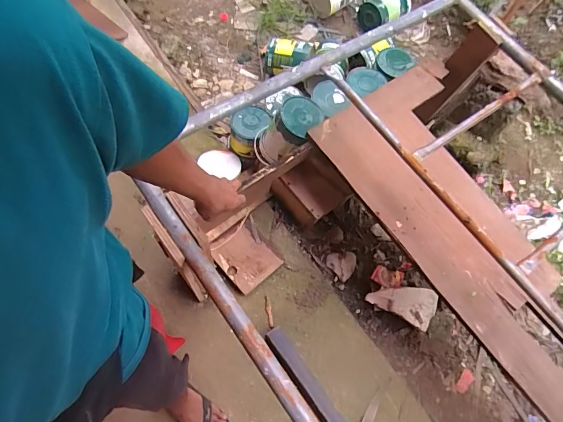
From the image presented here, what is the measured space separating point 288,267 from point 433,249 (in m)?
0.532

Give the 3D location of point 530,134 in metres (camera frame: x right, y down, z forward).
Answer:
(1.212, -0.373, 1.863)

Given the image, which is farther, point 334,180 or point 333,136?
point 334,180

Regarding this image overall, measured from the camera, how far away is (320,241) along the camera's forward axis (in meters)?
1.539

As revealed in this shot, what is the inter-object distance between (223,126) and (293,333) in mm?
920

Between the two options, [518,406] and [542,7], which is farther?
[542,7]

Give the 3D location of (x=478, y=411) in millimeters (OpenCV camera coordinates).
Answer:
(732, 746, 1427)

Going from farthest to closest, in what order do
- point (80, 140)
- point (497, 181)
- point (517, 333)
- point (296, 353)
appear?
point (497, 181) → point (296, 353) → point (517, 333) → point (80, 140)

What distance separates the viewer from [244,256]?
142.6 cm

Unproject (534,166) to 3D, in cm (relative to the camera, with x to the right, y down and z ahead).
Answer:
(119.4, -21.1, 180.7)

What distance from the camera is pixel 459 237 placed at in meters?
1.198

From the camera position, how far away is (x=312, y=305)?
1.418m

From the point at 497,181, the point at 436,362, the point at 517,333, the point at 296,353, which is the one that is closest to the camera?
the point at 517,333

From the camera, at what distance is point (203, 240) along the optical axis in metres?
0.863

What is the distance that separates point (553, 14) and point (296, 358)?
6.950 ft

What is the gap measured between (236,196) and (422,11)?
0.944 m

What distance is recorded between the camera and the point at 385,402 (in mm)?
1295

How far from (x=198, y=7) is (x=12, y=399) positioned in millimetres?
2009

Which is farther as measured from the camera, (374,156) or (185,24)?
(185,24)

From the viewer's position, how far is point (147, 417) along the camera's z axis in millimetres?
1227

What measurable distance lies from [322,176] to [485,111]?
0.582 meters

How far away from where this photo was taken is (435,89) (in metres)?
1.359

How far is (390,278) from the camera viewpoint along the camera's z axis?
1562 mm
